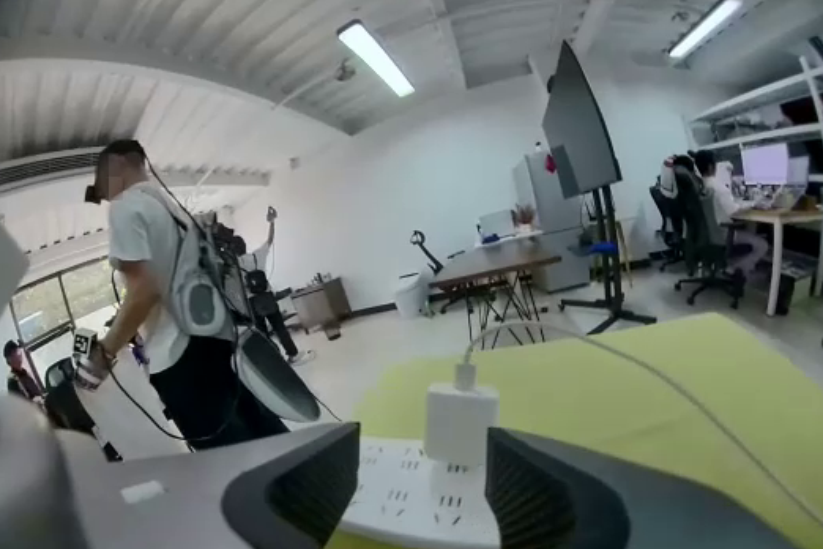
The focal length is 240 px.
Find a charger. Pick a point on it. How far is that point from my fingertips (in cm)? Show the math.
Where the fingertips would meet: pixel (412, 423), depth ~ 10.7 cm
Charger: pixel (461, 420), depth ~ 16.4 cm
Forward = object depth - fingertip depth = 16.4 - 10.7 = 5.7 cm
Right of the fingertips ~ 3.2 cm
Down from the fingertips ~ 2.7 cm
Straight-line distance = sqrt(forward**2 + right**2 + down**2) = sqrt(5.7**2 + 3.2**2 + 2.7**2) = 7.1 cm
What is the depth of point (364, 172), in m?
2.999
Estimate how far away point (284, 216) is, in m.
3.541
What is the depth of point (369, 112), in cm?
263.3
